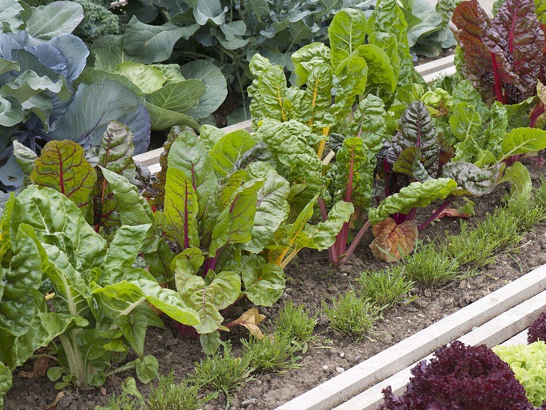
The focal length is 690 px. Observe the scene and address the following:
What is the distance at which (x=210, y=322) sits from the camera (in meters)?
1.98

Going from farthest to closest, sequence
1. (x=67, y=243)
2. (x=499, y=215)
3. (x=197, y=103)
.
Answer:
(x=197, y=103)
(x=499, y=215)
(x=67, y=243)

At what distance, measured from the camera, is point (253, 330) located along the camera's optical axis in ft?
7.21

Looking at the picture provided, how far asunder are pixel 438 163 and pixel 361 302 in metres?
0.73

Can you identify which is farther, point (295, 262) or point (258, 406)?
point (295, 262)

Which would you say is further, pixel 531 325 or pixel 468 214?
pixel 468 214

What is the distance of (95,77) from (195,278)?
1434 mm

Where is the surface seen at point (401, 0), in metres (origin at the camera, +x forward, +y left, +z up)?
(3.77, -0.70, 1.11)

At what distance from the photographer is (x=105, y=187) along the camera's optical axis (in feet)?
7.55

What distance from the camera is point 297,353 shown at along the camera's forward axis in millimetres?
2273

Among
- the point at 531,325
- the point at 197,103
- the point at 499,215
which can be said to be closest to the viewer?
the point at 531,325

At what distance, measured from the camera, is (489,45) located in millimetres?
3010

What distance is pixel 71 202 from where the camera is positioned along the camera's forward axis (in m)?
2.01

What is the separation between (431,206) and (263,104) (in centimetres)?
91

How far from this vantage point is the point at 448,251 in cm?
270

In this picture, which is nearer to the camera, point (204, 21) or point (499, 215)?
point (499, 215)

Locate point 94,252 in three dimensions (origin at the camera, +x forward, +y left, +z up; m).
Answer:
(1.96, 0.50, -0.13)

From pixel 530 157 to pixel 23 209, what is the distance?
2.45 metres

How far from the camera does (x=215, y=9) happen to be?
11.9ft

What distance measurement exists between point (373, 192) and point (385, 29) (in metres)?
0.77

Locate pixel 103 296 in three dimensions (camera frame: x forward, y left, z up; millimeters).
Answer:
(1883, 459, -247)

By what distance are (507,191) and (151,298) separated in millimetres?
1983

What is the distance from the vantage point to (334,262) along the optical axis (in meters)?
2.68
